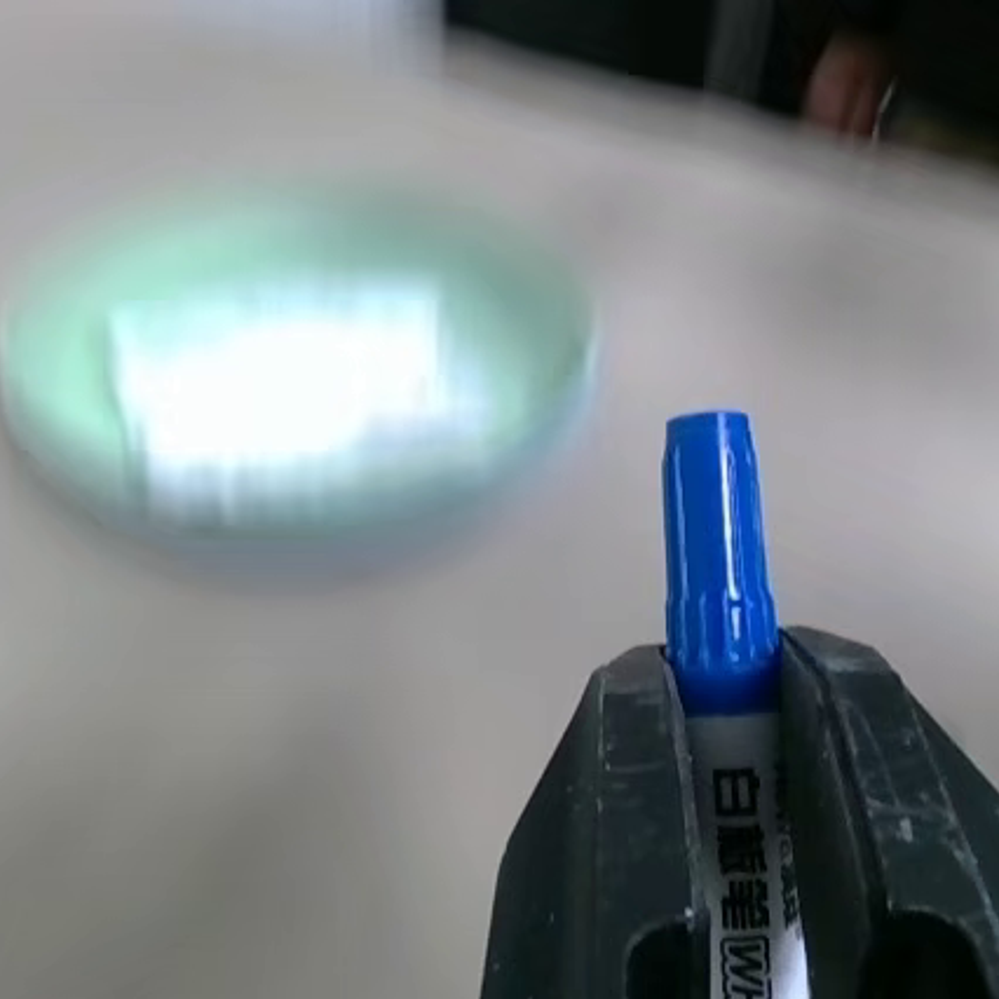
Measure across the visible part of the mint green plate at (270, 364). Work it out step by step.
Physical span: about 18.0 cm
Edges: (1, 364), (592, 364)
Span in the image = 592 - 1 = 591 px
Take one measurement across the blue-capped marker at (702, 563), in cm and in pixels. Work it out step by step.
Physical span: about 1.0 cm
Edges: (667, 564), (766, 562)
Span in the image = sqrt((766 - 667)^2 + (564 - 562)^2) = 99 px
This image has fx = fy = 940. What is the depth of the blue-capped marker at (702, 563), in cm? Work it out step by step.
Depth = focal length * physical span / span in the image = 940 * 1.0 / 99 = 9.5 cm
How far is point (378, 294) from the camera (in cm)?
32.4
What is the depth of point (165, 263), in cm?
31.2
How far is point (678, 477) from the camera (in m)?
0.104
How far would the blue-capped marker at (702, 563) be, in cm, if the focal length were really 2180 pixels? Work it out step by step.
Depth = focal length * physical span / span in the image = 2180 * 1.0 / 99 = 22.0 cm
